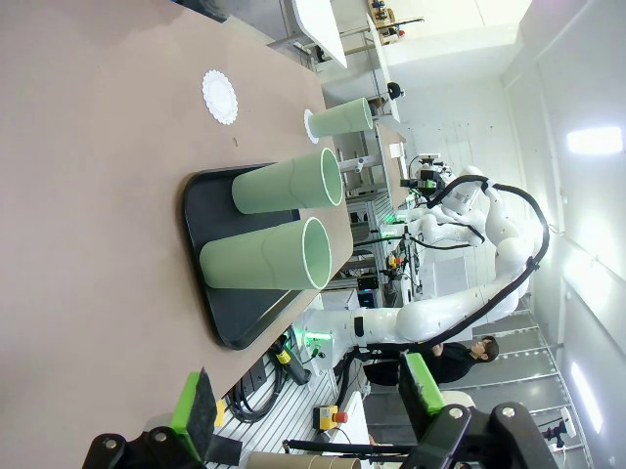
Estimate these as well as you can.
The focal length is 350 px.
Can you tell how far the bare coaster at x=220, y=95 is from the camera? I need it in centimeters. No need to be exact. Looks like 54cm.
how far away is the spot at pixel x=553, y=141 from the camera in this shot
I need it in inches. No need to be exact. Looks like 129in.
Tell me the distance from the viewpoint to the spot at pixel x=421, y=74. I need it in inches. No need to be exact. Roughly 155in.
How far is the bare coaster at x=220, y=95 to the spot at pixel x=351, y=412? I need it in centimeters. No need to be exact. Just about 107cm.
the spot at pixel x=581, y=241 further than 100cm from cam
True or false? True.
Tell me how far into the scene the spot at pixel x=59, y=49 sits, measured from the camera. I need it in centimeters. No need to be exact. Approximately 26cm.
